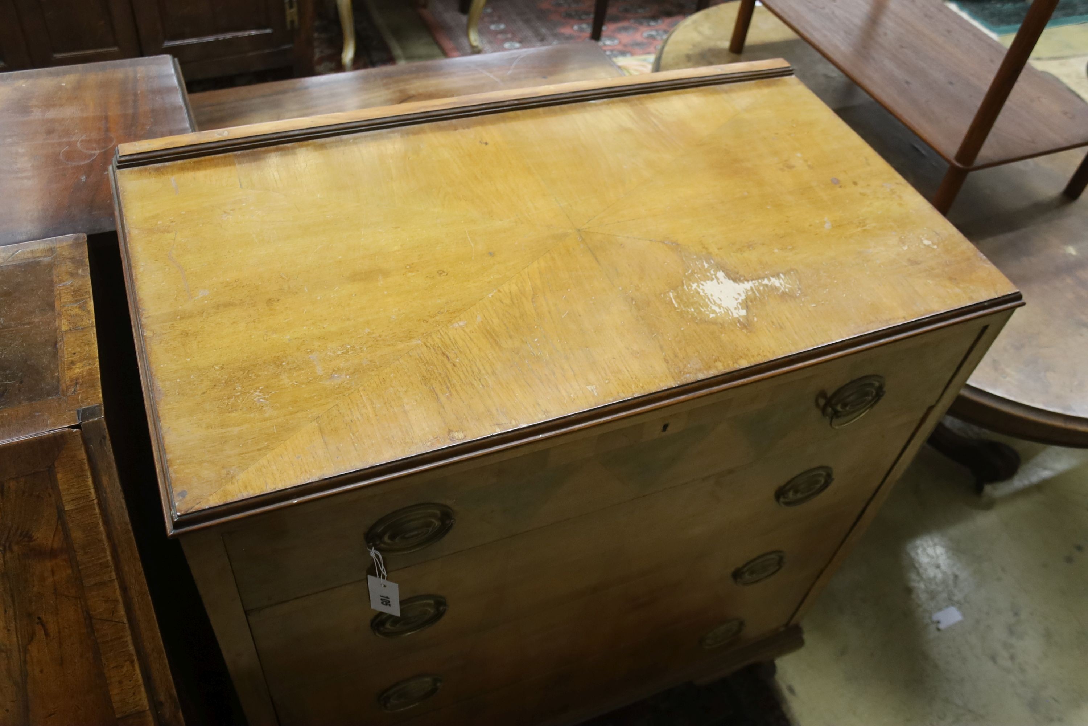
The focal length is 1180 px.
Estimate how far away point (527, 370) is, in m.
1.163
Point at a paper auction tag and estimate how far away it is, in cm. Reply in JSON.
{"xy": [382, 588], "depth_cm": 122.5}
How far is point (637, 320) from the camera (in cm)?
121.8
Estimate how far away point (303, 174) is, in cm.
132.9
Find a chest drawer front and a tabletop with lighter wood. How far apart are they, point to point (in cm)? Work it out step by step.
Chest drawer front: at (589, 470), depth ≈ 123.5 cm
Tabletop with lighter wood: at (501, 264), depth ≈ 126.1 cm
Offset across the image ≈ 23.7 cm
Depth offset = 126.1 − 123.5 = 2.6 cm
Straight-line distance = √(offset across the image² + depth offset²) = √(23.7² + 2.6²) = 23.8 cm
